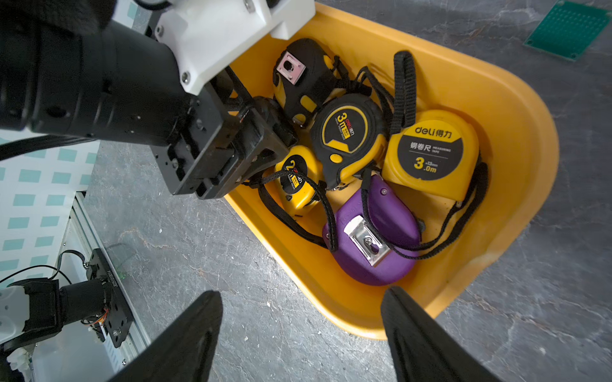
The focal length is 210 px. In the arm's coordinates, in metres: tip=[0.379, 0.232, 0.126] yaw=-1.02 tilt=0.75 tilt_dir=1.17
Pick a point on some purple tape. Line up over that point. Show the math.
Purple tape: at (373, 237)
Going straight down, the gripper lands at: (353, 266)
Error right in the image ≈ 0.016 m
Error up in the image ≈ 0.023 m
Image right, in the arm's axes = (cos(yaw), sin(yaw)) = (cos(-1.02), sin(-1.02)) = (0.523, -0.852)
Image up, in the arm's axes = (-sin(yaw), cos(yaw)) = (0.852, 0.523)
Move = error right × image right + error up × image up = 0.016 × (0.523, -0.852) + 0.023 × (0.852, 0.523) = (0.028, -0.002) m
Goal = tip + move = (0.379, 0.232) + (0.028, -0.002) = (0.407, 0.230) m
Length of the move = √(0.028² + (-0.002)²) = 0.028 m
Lined up before the move (within 0.02 m)? 0.028 ≥ 0.02, so no
